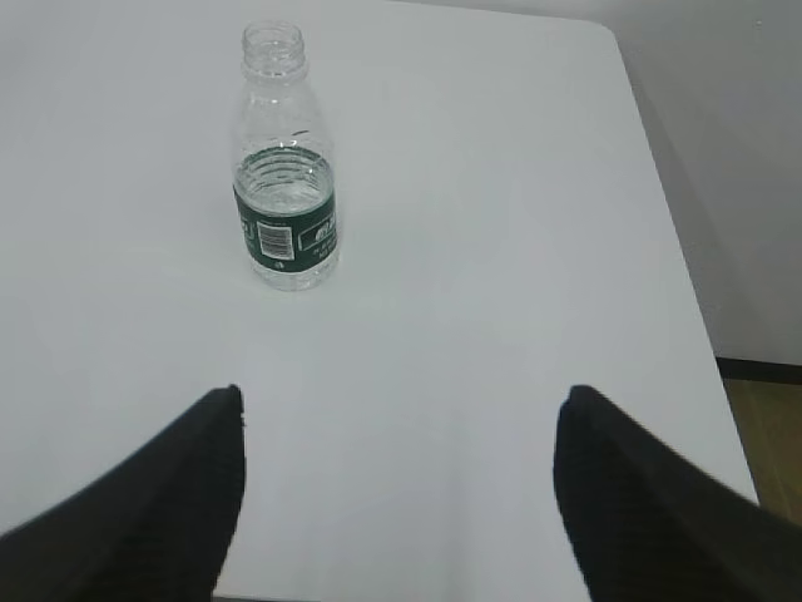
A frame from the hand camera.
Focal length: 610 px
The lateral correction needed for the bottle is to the left.
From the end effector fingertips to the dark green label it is 263 mm.
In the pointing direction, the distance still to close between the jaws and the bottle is 234 mm.
